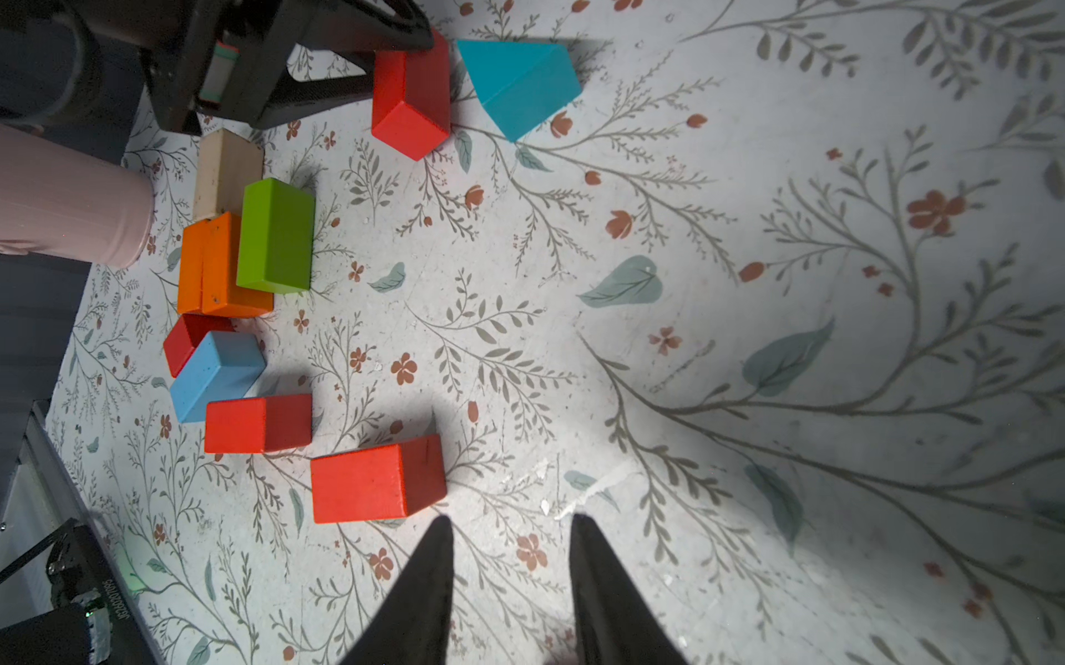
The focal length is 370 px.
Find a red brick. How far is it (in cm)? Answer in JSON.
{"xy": [378, 484], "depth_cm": 16.6}
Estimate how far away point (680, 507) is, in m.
0.139
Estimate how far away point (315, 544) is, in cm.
21.8
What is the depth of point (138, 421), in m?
0.326
